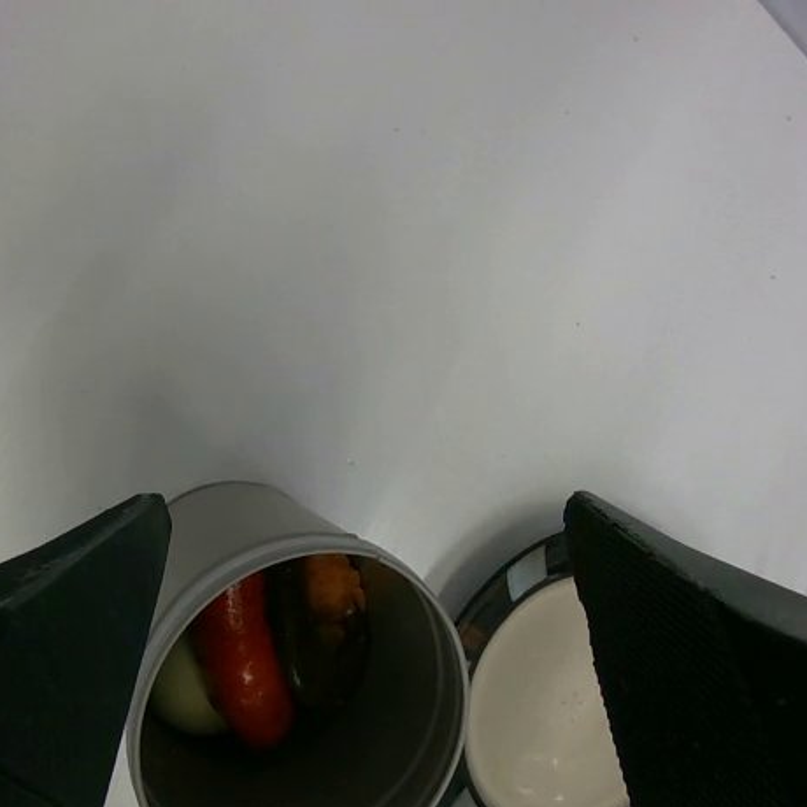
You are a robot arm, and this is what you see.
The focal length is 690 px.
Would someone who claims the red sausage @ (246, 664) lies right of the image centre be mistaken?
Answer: Yes
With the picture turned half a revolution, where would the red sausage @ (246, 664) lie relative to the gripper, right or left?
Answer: Right
